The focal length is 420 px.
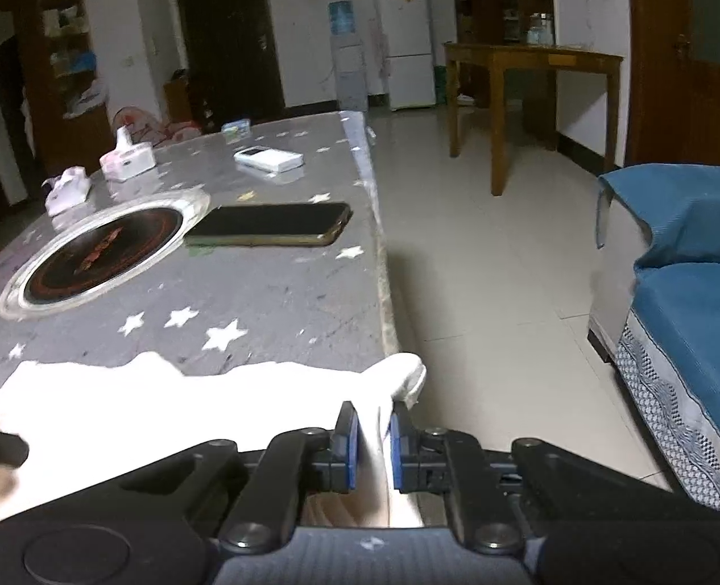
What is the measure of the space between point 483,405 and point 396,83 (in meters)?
3.849

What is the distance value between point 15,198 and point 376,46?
4359 mm

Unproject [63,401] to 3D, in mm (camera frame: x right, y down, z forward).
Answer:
(-173, 61, 196)

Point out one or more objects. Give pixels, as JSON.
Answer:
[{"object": "cloth", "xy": [190, 399]}]

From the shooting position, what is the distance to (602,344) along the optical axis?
40.52 inches

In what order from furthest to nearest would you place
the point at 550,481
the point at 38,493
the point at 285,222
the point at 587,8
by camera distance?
the point at 587,8 > the point at 285,222 > the point at 38,493 > the point at 550,481

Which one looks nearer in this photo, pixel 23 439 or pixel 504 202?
pixel 23 439

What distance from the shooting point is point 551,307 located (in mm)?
1292

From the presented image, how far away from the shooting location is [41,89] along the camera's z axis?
2623 mm

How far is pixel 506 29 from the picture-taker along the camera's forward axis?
11.102ft

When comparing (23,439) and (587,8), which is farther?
(587,8)

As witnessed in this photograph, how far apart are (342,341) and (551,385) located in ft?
3.116

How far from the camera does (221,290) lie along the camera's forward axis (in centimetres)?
32.5

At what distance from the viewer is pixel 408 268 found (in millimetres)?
1596

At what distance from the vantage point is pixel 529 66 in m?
1.700

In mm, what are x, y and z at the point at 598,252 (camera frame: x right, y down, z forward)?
(975, -174, 1532)

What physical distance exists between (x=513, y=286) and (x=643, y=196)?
2.234 ft

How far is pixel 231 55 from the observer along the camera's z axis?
13.200 feet
